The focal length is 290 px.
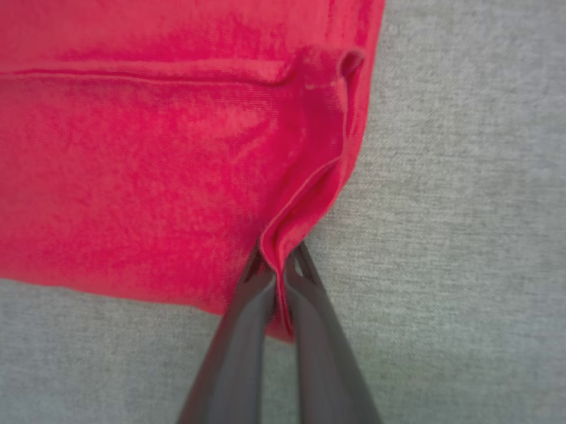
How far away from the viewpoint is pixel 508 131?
94 mm

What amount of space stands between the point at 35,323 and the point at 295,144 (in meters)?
0.115

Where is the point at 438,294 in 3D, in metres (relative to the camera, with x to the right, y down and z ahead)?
(0.051, 0.027, 0.096)

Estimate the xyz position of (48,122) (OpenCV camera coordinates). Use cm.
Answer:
(-7.9, -3.0, 9.0)

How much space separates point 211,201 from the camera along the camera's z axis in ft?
0.302

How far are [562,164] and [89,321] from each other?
16.9cm

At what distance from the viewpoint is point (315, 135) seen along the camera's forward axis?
87 millimetres

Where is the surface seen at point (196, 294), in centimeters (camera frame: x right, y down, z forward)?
(-2.9, 2.8, 9.5)

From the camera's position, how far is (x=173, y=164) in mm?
91

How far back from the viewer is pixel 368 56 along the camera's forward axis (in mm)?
89

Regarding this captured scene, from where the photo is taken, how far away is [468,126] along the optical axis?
9.4cm

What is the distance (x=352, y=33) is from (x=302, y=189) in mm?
51

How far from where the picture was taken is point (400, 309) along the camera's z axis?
0.319 ft

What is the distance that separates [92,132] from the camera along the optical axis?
0.091 meters

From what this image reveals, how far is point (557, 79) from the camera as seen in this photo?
0.093m

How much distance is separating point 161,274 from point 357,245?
0.216 ft

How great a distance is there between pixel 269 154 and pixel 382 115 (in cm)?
3.8

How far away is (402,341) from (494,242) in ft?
0.144
